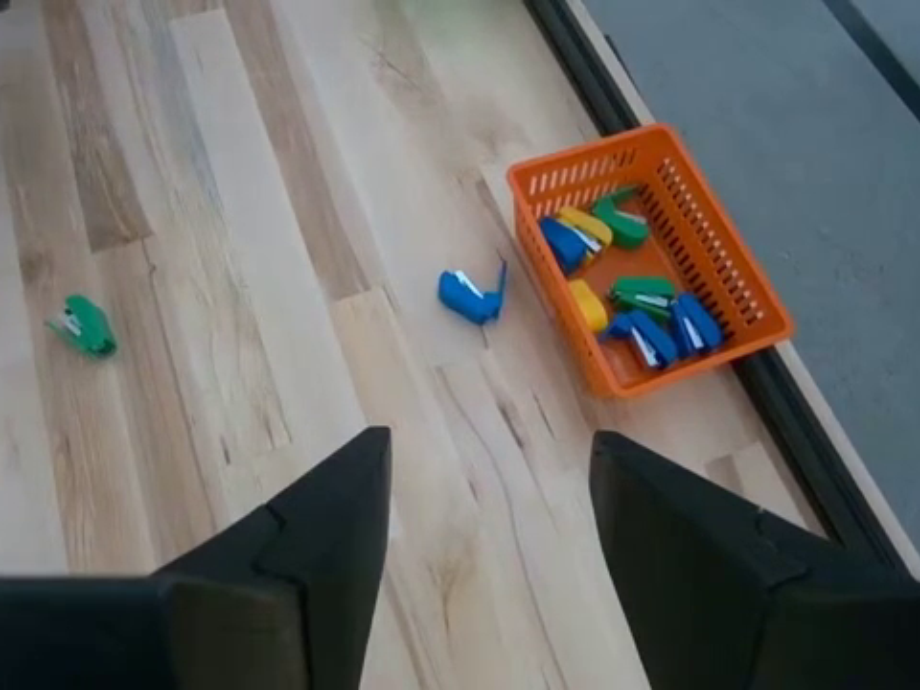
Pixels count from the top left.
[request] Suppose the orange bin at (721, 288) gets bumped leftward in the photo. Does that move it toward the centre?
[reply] yes
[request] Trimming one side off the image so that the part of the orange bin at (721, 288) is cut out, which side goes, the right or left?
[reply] right
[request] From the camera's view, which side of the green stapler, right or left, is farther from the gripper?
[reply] left
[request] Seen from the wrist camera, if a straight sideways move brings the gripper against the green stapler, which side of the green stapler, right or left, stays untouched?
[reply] left
